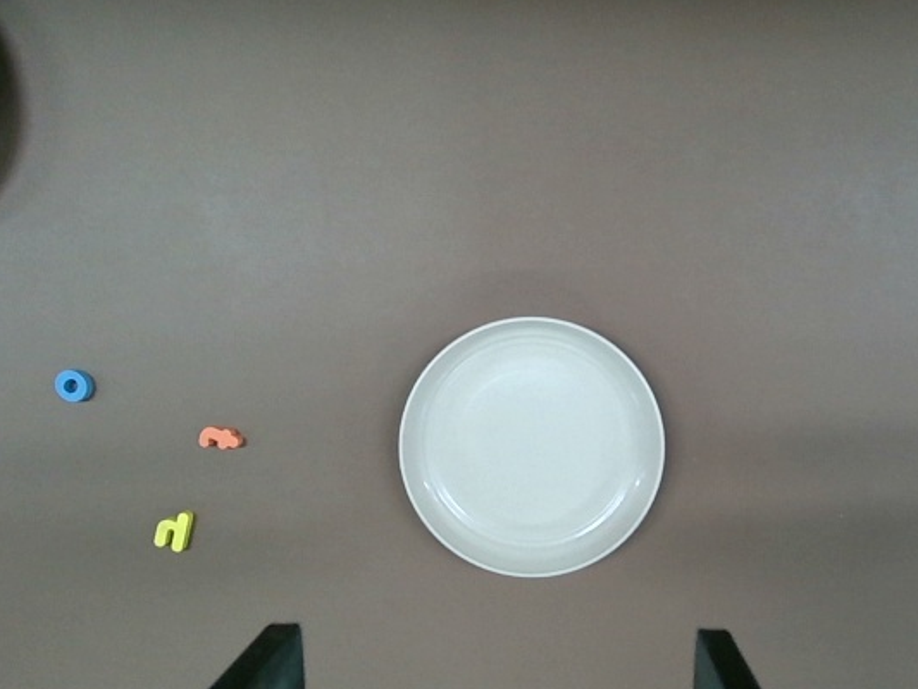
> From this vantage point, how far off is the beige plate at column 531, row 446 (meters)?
around 0.518 m
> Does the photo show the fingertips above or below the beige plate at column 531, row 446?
below
